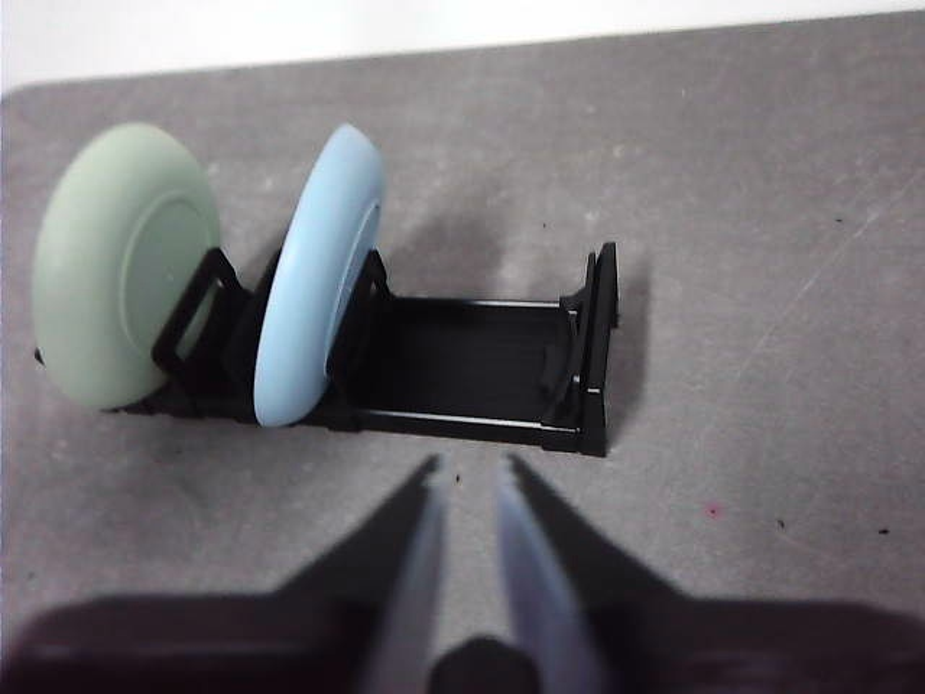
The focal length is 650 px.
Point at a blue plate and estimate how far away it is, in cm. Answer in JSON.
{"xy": [320, 276], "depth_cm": 33.9}
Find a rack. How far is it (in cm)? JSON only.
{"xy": [463, 363], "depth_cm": 48.0}
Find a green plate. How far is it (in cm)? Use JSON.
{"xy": [123, 260], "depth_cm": 39.4}
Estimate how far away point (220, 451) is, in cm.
48.0
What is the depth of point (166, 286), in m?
0.45
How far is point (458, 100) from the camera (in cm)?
68.8
